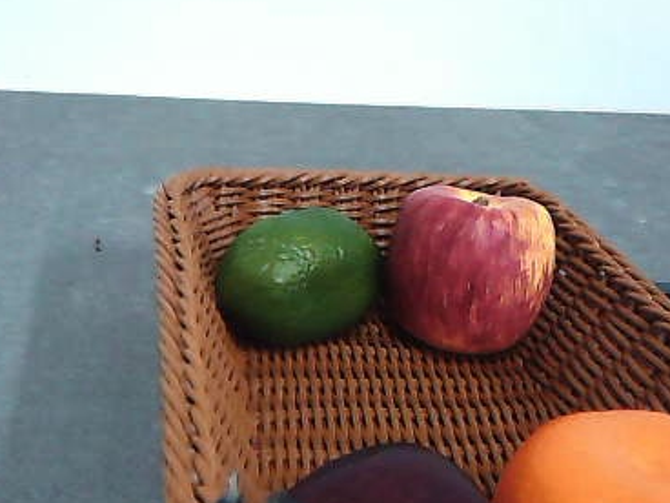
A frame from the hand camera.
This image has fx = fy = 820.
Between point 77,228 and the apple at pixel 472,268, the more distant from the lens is point 77,228.
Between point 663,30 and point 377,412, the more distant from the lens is point 663,30.
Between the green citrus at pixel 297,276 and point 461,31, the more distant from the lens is point 461,31.
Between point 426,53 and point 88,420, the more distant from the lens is point 426,53.
